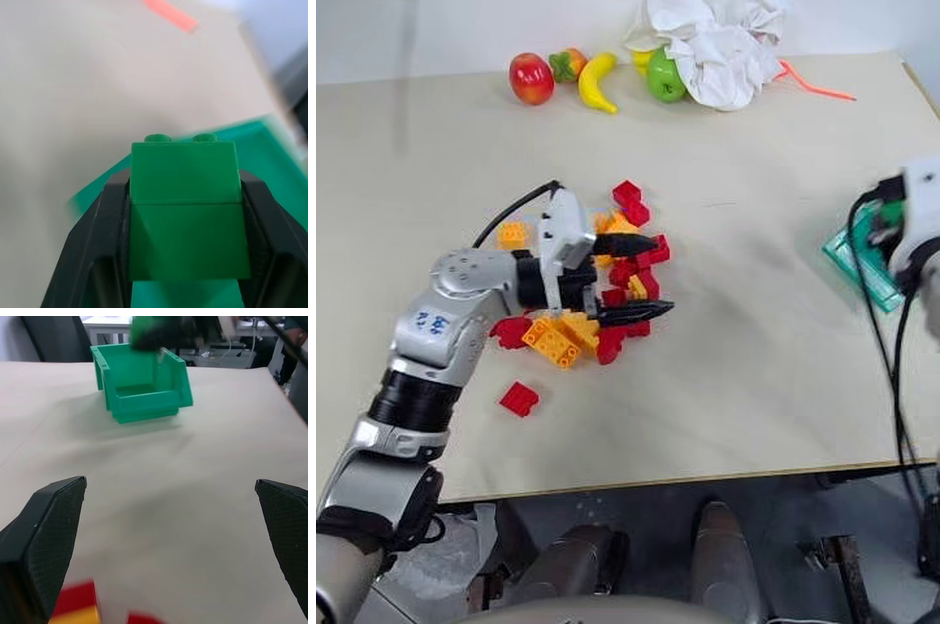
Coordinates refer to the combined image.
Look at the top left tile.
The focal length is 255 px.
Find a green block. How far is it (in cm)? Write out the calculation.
Position in the image: (185, 208)
Opposite edges: (130, 243), (246, 241)
Size in the image = √((246 − 130)² + (243 − 241)²) = 116 px
Physical size ≈ 3.1 cm
Distance = focal length × physical size ÷ size in the image = 255 × 3.1 ÷ 116 = 6.8 cm
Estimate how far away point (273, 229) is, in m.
0.06
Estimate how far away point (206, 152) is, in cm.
7.7
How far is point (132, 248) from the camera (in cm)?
6.8
